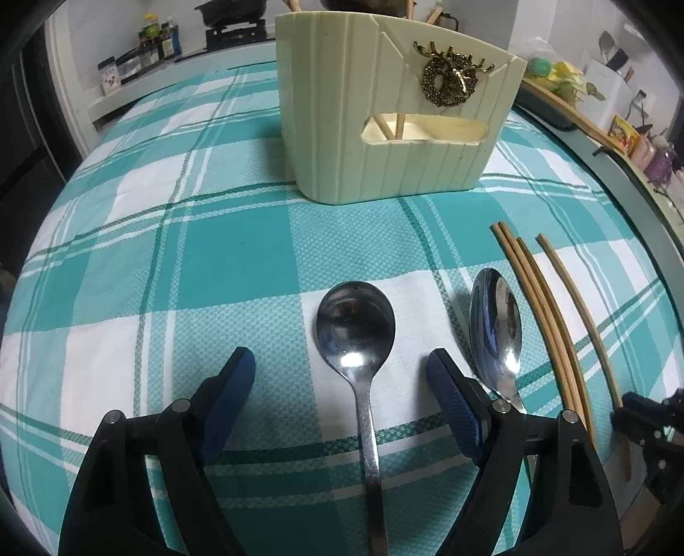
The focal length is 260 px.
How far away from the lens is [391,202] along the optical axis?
0.176 meters

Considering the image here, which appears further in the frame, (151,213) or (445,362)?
(151,213)

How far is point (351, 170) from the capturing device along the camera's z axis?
0.493ft

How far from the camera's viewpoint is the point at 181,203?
6.83 inches

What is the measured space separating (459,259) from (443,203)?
0.171ft

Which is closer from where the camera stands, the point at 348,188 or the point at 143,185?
the point at 348,188

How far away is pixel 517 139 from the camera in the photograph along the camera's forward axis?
28.3cm

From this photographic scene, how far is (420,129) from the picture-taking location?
9.45 inches

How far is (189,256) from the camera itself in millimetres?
147

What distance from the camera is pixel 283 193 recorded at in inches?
7.07

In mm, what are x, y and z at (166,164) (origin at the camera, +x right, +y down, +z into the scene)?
(-175, -121, 206)

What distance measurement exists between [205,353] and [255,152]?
179 millimetres

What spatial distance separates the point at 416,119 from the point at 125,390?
34.2 centimetres

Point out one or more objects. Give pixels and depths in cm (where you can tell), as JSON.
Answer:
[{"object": "holder", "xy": [398, 116]}, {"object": "round spoon", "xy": [357, 338], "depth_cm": 11.3}]

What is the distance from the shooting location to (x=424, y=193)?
18.6 centimetres

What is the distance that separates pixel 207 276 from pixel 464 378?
14.0 centimetres

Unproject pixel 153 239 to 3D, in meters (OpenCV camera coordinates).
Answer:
(-0.134, -0.032, 0.154)
